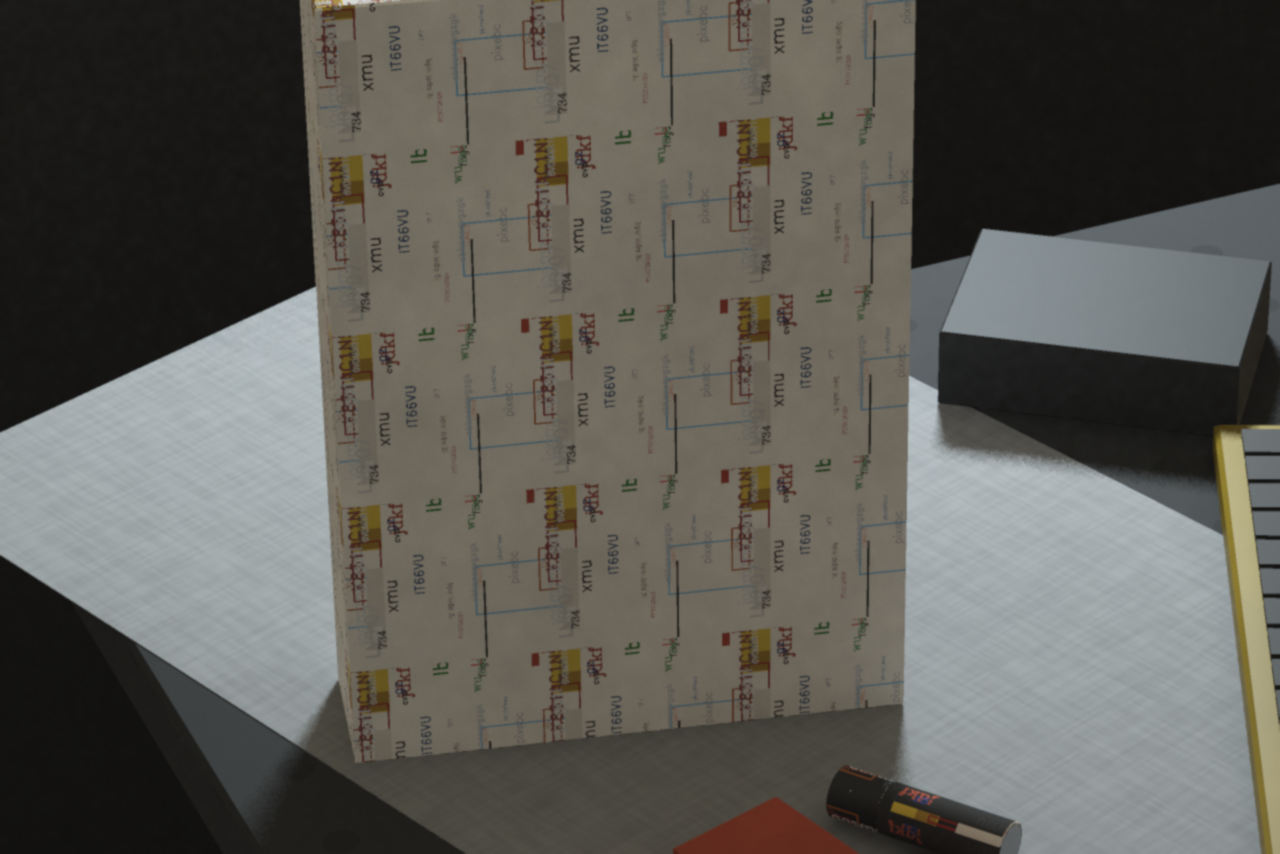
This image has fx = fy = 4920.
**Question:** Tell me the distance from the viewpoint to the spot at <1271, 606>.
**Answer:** approximately 1.74 m

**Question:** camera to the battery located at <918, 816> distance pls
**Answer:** approximately 1.64 m

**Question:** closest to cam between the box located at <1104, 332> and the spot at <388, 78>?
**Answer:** the spot at <388, 78>

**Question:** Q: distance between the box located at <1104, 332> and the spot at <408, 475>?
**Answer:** approximately 0.35 m

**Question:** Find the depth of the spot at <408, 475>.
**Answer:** approximately 1.64 m

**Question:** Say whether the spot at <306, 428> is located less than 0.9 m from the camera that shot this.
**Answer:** no

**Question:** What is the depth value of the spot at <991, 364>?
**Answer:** approximately 1.87 m

